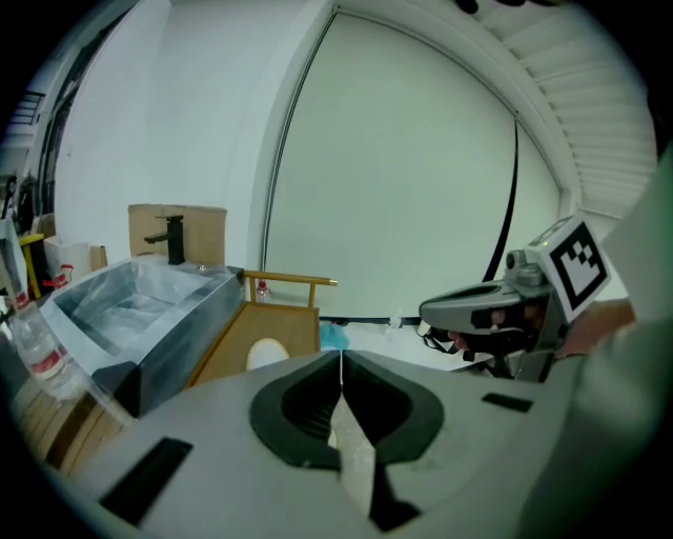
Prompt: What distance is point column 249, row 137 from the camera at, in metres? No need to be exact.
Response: around 0.41 m

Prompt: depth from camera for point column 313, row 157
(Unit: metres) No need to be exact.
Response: around 0.63 m

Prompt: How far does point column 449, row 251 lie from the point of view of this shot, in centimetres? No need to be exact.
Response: around 92 cm

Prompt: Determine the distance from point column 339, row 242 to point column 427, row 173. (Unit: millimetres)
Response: around 637 mm

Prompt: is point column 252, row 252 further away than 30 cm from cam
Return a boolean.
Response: true

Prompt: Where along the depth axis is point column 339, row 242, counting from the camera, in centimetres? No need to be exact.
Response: around 77 cm

